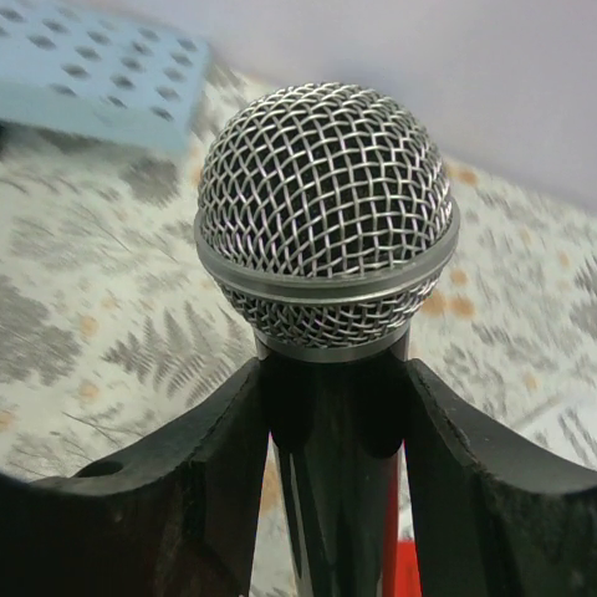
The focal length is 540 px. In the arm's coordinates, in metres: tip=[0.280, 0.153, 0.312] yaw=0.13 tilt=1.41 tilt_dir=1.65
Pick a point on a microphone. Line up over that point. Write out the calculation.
Microphone: at (326, 212)
Where the gripper would land: (335, 370)
Error right in the picture: about -0.018 m
Error up in the picture: about 0.005 m
Picture right, in the arm's axes = (cos(yaw), sin(yaw)) = (cos(0.13), sin(0.13)) = (0.992, 0.130)
Picture up, in the arm's axes = (-sin(yaw), cos(yaw)) = (-0.130, 0.992)
Move = error right * picture right + error up * picture up = -0.018 * (0.992, 0.130) + 0.005 * (-0.130, 0.992) = (-0.019, 0.003) m
Goal = tip + move = (0.280, 0.153) + (-0.019, 0.003) = (0.261, 0.156) m
Length of the move = sqrt((-0.019)^2 + 0.003^2) = 0.019 m
Lined up already (within 0.02 m)? 0.019 < 0.02, so yes
